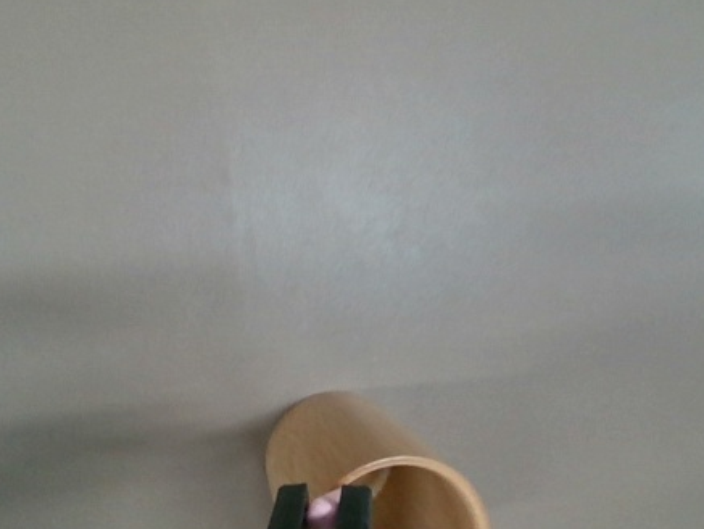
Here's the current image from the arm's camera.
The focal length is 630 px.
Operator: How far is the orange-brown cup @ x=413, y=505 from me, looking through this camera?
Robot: The depth is 30.6 centimetres.
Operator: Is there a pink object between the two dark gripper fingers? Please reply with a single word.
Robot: Yes
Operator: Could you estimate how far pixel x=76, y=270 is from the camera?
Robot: Approximately 33.1 centimetres.
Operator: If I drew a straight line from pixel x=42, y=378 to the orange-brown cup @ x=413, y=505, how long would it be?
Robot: I get 20.4 centimetres.
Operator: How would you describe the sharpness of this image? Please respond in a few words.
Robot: Somewhat soft and slightly grainy.
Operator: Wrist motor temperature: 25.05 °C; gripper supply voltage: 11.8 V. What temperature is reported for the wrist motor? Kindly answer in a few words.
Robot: It is 25.05 °C.
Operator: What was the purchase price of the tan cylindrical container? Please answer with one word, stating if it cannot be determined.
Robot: Indeterminable
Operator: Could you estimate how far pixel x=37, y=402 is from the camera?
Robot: Its depth is about 32.8 centimetres.
